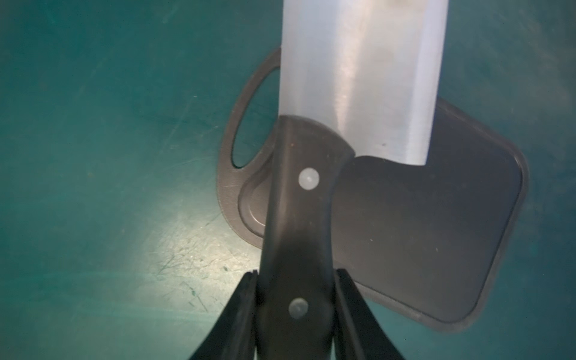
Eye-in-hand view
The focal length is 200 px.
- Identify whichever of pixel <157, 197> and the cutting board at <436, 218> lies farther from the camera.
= cutting board at <436, 218>
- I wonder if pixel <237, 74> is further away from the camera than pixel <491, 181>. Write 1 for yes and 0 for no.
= 0
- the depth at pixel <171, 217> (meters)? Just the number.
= 0.182
